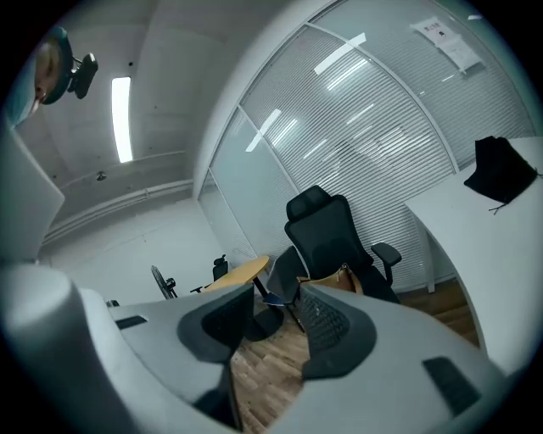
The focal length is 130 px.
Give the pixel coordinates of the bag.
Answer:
[333, 279]

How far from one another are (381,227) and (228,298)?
1.02m

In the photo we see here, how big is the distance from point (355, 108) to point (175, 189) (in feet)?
9.94

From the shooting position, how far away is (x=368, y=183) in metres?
0.72

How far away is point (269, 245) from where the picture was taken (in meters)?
1.54

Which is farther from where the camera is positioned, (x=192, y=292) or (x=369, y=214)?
(x=192, y=292)

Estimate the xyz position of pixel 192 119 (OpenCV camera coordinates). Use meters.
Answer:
(-1.502, -1.788, 1.777)

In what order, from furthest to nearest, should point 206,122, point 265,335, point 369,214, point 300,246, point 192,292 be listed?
point 192,292
point 206,122
point 265,335
point 300,246
point 369,214

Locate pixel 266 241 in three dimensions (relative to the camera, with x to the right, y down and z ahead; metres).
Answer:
(-0.088, 0.293, 1.541)

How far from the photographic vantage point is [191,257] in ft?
7.19

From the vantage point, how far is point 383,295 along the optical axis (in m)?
0.50

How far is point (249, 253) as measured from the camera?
188.3 cm

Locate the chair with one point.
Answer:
(327, 233)

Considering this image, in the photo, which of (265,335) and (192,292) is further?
(192,292)

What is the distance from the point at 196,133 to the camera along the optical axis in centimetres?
179.2

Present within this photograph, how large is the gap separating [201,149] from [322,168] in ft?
6.44

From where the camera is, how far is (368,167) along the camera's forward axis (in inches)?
27.11

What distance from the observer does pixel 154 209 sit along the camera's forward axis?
210.2 centimetres

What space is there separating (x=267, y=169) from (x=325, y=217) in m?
0.71
